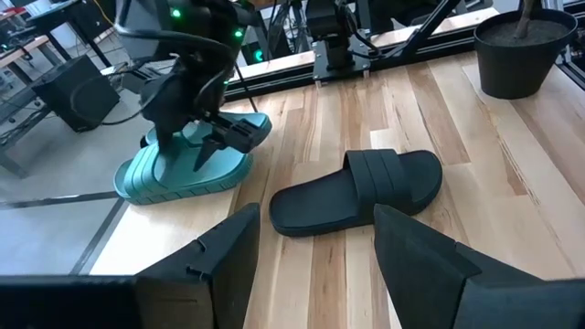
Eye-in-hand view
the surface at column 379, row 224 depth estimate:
0.097 m
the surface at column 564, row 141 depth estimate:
0.393 m
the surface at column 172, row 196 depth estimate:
0.471 m
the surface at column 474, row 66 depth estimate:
0.564 m
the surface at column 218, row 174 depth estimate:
0.442 m
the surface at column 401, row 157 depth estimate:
0.425 m
